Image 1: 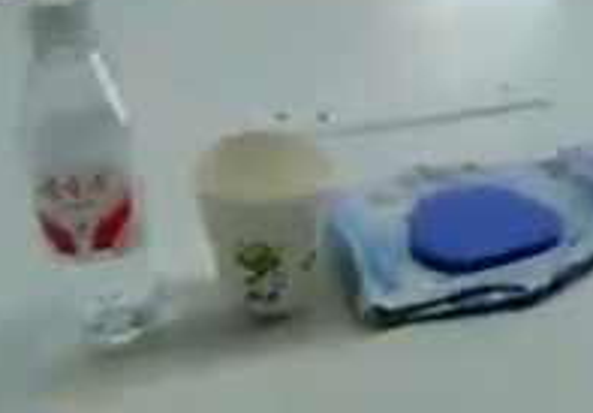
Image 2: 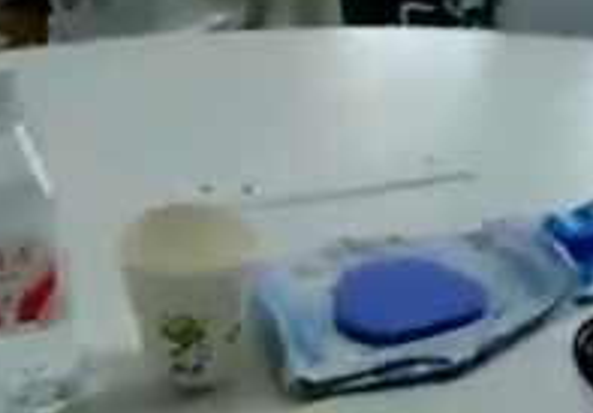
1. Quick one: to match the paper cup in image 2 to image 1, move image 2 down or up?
up
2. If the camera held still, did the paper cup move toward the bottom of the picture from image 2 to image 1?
no
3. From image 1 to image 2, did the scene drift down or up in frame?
down
